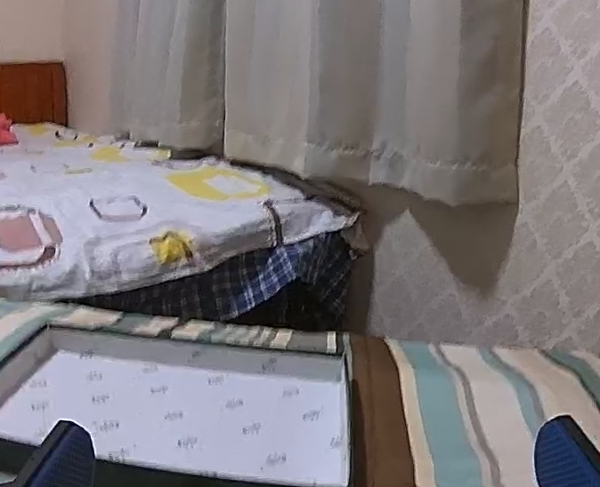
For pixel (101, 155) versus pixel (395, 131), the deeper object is pixel (101, 155).
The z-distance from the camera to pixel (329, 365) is 546 millimeters.
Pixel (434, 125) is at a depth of 974 millimeters.
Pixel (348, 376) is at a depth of 515 millimeters.
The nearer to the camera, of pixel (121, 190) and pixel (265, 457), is pixel (265, 457).
